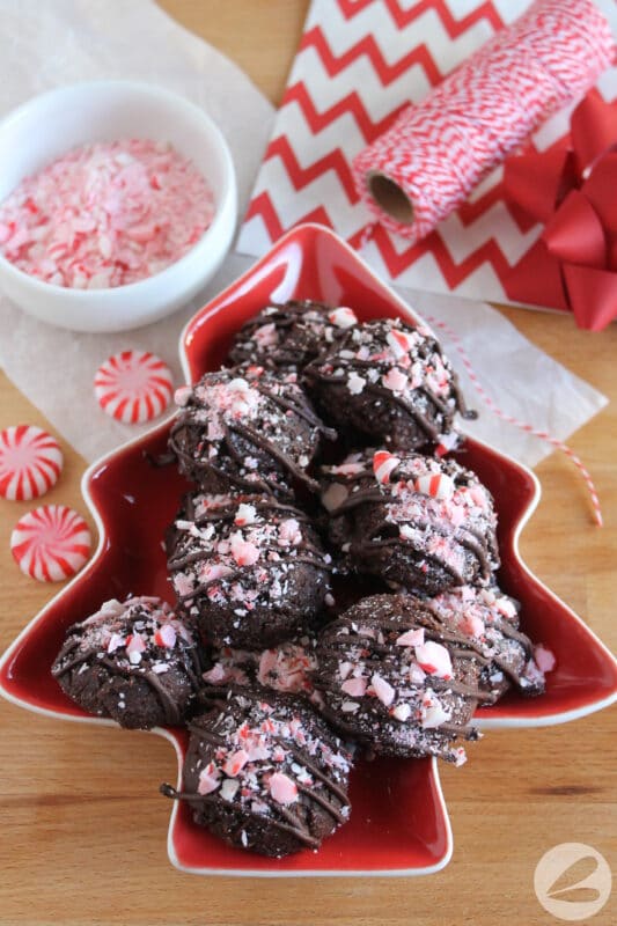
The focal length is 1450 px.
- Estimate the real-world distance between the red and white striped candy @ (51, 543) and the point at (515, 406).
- 6.4 in
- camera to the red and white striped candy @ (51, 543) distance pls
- 18.1 in
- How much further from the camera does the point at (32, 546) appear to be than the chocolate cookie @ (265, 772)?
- 3.2 in
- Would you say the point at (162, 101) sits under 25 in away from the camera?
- yes
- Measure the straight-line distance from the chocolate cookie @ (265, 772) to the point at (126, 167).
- 8.8 in
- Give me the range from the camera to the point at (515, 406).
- 19.4 in
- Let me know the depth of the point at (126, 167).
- 19.5 in
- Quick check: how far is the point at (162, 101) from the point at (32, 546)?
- 6.2 in
